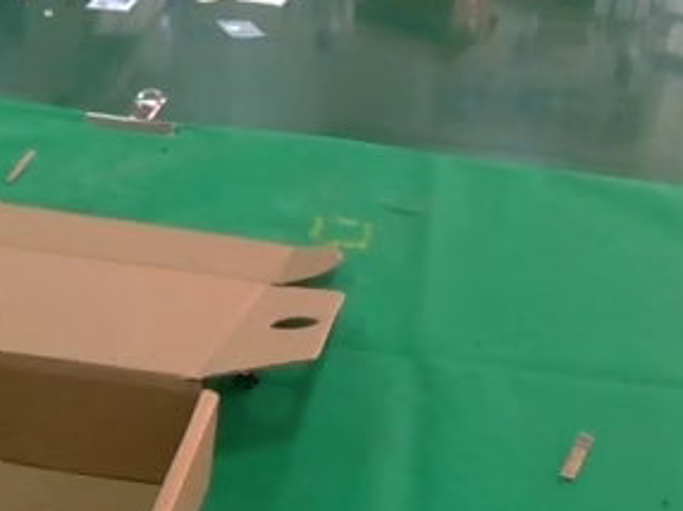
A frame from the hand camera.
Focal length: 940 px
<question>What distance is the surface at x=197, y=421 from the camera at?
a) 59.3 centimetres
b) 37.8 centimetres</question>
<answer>b)</answer>
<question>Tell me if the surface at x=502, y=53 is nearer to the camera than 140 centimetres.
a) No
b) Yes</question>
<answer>a)</answer>
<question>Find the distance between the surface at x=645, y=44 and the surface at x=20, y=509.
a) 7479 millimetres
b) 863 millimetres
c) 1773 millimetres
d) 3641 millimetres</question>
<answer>d)</answer>
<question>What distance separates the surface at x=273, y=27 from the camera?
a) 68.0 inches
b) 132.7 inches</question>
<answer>b)</answer>
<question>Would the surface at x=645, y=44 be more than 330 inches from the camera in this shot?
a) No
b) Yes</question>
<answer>a)</answer>
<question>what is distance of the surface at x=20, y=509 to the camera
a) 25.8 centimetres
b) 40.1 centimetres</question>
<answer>b)</answer>
